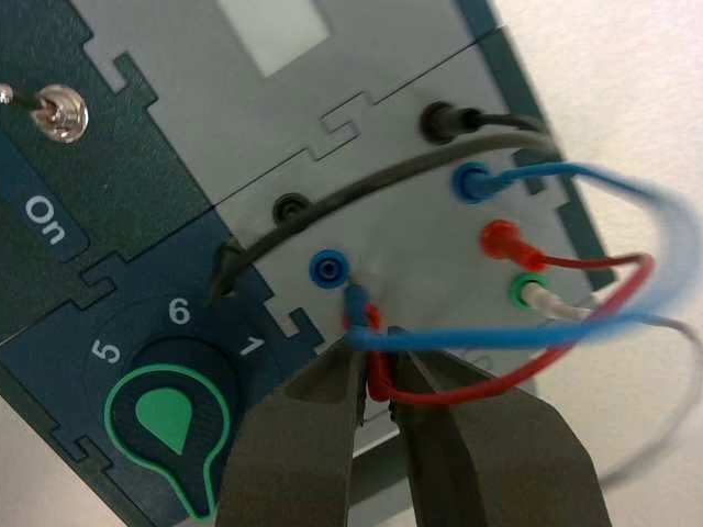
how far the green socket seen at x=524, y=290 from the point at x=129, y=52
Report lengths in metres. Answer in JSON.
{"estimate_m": 0.153}

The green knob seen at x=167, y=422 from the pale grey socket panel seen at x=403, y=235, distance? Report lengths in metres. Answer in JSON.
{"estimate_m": 0.102}

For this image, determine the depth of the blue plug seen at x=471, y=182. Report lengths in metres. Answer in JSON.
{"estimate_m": 0.155}

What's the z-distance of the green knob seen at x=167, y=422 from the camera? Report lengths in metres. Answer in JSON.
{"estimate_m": 0.156}

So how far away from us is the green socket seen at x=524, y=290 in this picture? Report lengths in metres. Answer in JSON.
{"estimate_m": 0.167}

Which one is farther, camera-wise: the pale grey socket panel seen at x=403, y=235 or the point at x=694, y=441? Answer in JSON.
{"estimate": "point at x=694, y=441"}

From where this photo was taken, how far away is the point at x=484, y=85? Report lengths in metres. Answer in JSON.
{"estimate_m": 0.149}

